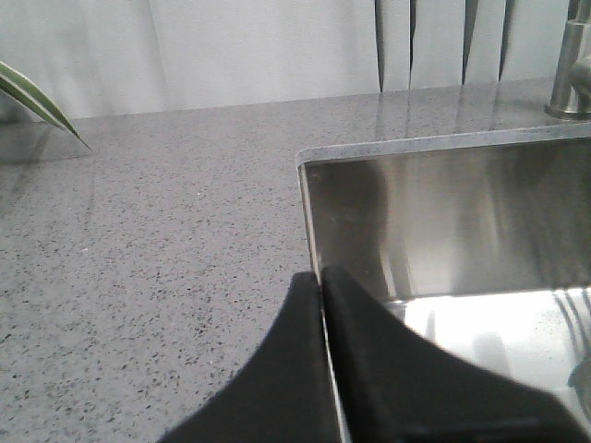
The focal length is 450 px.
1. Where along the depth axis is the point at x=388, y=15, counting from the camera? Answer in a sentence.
The point at x=388, y=15 lies at roughly 0.55m from the camera.
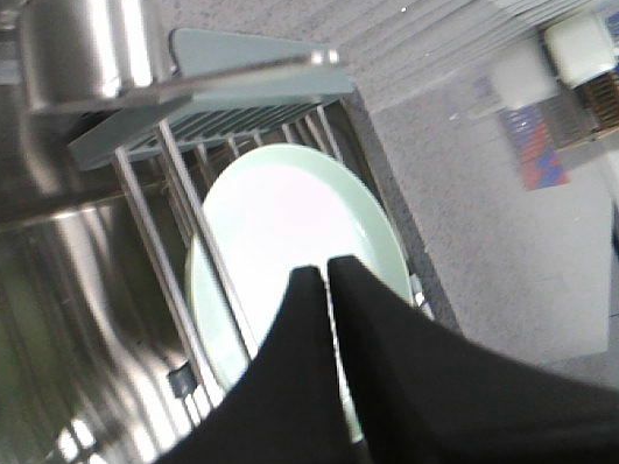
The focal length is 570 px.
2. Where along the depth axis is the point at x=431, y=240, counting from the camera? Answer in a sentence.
The point at x=431, y=240 lies at roughly 0.54m from the camera.
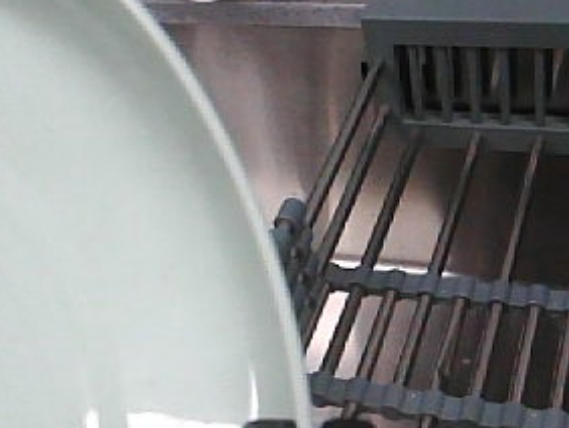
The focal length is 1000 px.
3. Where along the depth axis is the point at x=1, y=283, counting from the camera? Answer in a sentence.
The point at x=1, y=283 lies at roughly 0.16m from the camera.
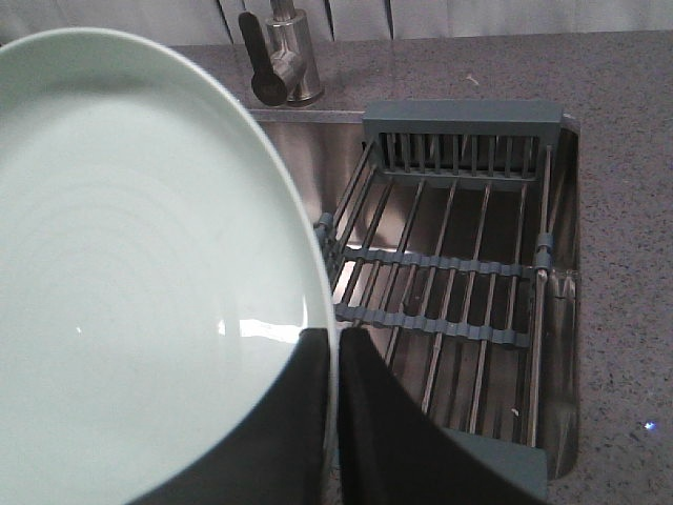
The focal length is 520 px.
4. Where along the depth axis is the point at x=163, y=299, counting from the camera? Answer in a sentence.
The point at x=163, y=299 lies at roughly 0.15m from the camera.
